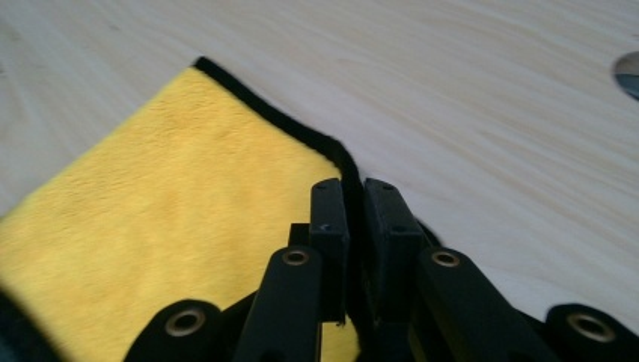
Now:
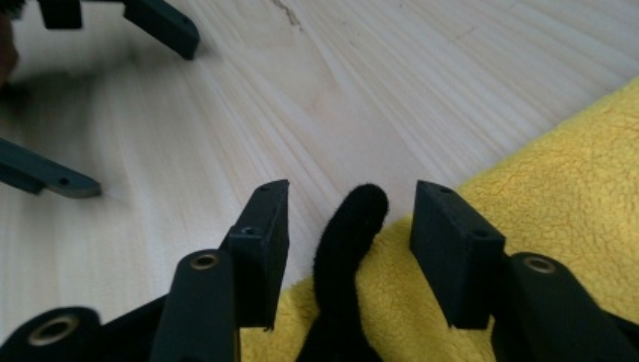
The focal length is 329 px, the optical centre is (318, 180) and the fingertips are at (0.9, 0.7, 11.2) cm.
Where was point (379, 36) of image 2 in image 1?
[64, 73]
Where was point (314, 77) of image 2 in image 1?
[6, 113]
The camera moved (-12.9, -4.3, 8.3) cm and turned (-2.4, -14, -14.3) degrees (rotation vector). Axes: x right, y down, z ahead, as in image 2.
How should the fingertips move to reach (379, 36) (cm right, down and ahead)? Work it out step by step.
Same point in image 1: (64, 73)
Lens distortion: small
Corrected for the turn = (64, 73) rotated by (2.4, 14, 14.3) degrees = (200, 29)
Disparity in x = 200 - 379 = -179 px
Pixels from centre = 200 - 318 = -118 px
Depth = (focal length · move right - pixels from centre · move ahead) / disparity = (329 · (-12.9) - (-118) · 8.3) / (-179) = (-4244.1 - (-979.4)) / (-179) = -3264.7 / (-179) = 18.2 cm
Right of the camera = (x - centre x) · depth / focal length = (379 - 318) · 18.2 / 329 = 3.4 cm
Down from the camera = (y - centre y) · depth / focal length = (36 - 180) · 18.2 / 329 = -8.0 cm
From the fingertips = (right, down, depth) - fingertips = (3.4, -8.0, 18.2) - (0.9, 0.7, 11.2) = (2.5, -8.7, 7.0) cm
Between the fingers? no
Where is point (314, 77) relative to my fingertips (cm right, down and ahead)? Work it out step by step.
Same point in image 1: (6, 113)
Lens distortion: small
Corrected for the turn = (6, 113) rotated by (2.4, 14, 14.3) degrees = (151, 56)
Disparity in x = 151 - 314 = -163 px
Pixels from centre = 151 - 318 = -167 px
Depth = (focal length · move right - pixels from centre · move ahead) / disparity = (329 · (-12.9) - (-167) · 8.3) / (-163) = (-4244.1 - (-1386.1)) / (-163) = -2858 / (-163) = 17.5 cm
Right of the camera = (x - centre x) · depth / focal length = (314 - 318) · 17.5 / 329 = -0.2 cm
Down from the camera = (y - centre y) · depth / focal length = (77 - 180) · 17.5 / 329 = -5.5 cm
From the fingertips = (right, down, depth) - fingertips = (-0.2, -5.5, 17.5) - (0.9, 0.7, 11.2) = (-1.1, -6.2, 6.3) cm
Between the fingers? no
